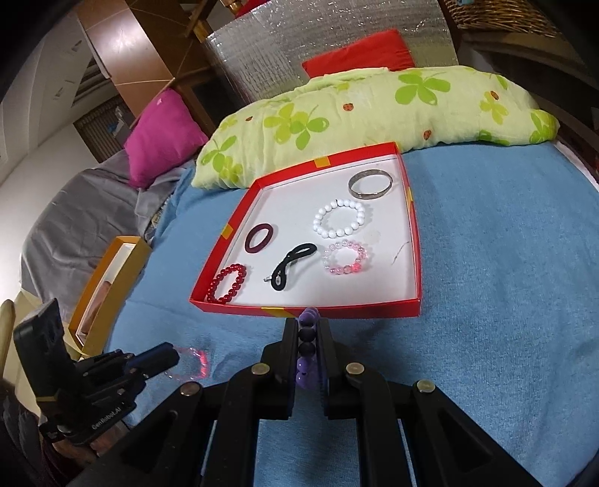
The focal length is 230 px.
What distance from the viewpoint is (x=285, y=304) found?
23.4 centimetres

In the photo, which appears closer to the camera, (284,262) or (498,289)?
(498,289)

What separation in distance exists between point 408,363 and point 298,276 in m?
0.145

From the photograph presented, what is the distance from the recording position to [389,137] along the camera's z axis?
313 mm

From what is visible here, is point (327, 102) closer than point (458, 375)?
No

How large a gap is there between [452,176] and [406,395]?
0.299m

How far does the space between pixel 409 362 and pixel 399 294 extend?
0.061m

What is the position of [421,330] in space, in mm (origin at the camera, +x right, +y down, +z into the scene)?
(94, 54, 162)

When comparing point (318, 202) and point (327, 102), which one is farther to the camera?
point (327, 102)

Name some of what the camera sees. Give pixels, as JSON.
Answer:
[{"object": "clear-and-pink bracelet", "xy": [195, 360]}]

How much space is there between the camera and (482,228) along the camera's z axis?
190 millimetres

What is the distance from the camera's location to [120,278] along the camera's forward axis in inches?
18.04

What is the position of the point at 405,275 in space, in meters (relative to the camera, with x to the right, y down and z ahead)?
(0.093, 0.011, 0.196)

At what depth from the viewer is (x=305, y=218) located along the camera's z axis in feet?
1.012

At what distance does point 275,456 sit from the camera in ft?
0.468

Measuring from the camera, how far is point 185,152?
71.0 cm

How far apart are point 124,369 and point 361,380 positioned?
214mm

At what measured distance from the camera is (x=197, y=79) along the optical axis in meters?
0.703
